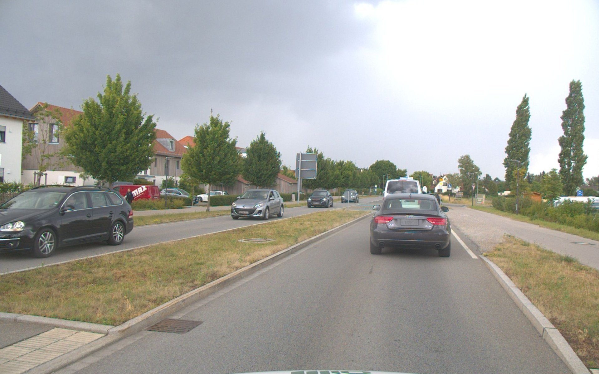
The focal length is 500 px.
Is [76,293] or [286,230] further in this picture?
[286,230]

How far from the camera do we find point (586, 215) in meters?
30.4

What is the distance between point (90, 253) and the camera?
11.4 metres

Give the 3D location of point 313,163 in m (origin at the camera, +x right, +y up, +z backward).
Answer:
(1.06, 2.33, -59.24)

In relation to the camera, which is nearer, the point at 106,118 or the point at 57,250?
the point at 57,250

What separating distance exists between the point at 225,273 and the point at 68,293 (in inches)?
94.5

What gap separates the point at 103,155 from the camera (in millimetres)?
23925

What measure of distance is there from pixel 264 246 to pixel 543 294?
6.79 meters

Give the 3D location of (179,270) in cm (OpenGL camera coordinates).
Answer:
(-214, -142, -862)

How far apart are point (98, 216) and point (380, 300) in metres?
7.96

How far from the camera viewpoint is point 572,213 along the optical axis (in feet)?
113

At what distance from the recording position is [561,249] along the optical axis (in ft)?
45.9

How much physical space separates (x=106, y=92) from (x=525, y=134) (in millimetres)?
61794

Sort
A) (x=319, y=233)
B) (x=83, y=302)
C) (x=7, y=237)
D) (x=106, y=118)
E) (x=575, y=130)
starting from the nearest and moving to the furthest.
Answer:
(x=83, y=302) < (x=7, y=237) < (x=319, y=233) < (x=106, y=118) < (x=575, y=130)

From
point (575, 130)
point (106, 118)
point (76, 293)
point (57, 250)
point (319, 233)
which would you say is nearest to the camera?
point (76, 293)

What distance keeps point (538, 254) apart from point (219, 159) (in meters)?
27.3

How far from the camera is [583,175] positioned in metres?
71.3

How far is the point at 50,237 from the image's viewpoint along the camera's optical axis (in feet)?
34.9

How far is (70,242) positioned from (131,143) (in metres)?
14.2

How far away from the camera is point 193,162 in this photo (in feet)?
117

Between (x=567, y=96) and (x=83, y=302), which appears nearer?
(x=83, y=302)

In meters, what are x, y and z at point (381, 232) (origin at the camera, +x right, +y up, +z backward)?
(1.68, -1.01, -10.93)

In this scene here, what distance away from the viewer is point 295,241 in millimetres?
12877
